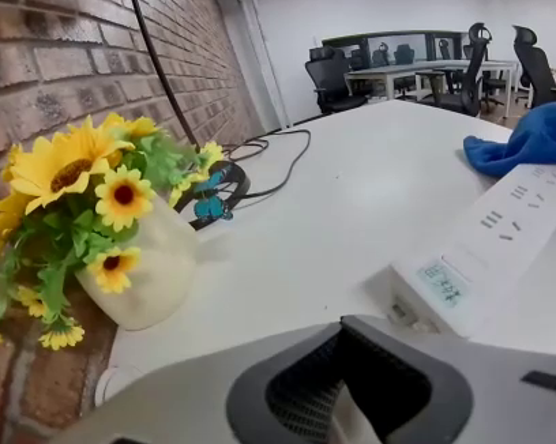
The distance between the camera and the point at (153, 264) comes out to 15.9 centimetres.
The distance between the camera and the point at (226, 46) comes out to 193.6 centimetres.
The distance between the camera and the point at (412, 278) comes out to 8.2 centimetres.
The distance between the camera and the point at (342, 157) comes out to 28.2 centimetres.
The distance between the camera and the point at (256, 76) comes out to 290.7 centimetres.
